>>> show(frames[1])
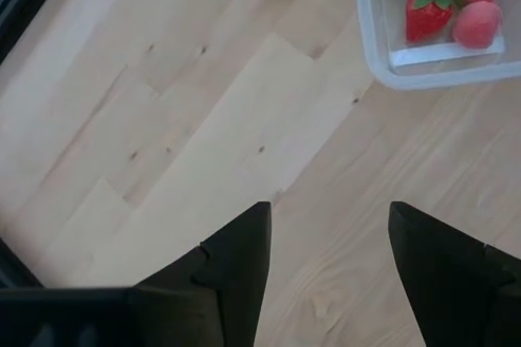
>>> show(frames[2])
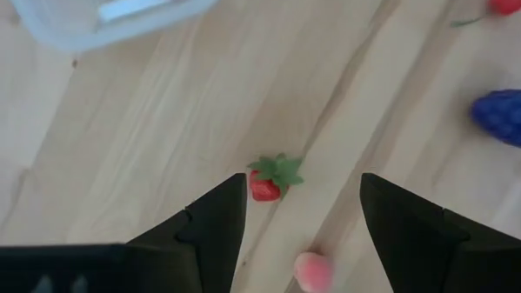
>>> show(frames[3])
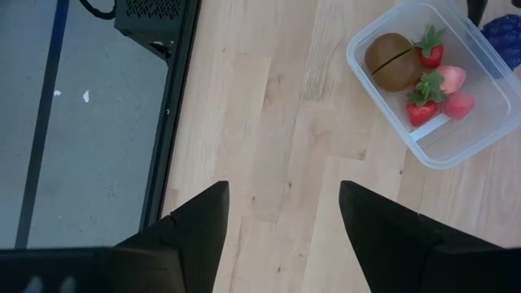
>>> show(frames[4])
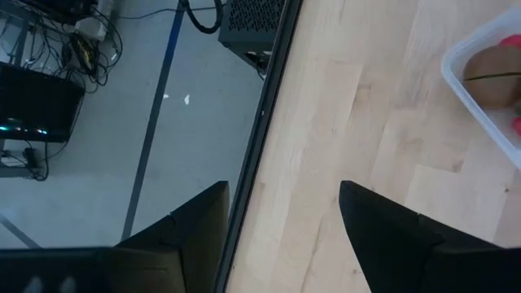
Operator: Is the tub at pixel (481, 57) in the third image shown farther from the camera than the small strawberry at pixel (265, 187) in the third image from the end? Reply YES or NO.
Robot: YES
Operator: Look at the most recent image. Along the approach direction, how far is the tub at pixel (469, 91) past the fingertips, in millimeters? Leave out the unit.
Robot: 190
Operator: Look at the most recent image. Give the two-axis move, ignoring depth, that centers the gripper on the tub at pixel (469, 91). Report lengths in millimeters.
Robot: 213 to the right, 18 up
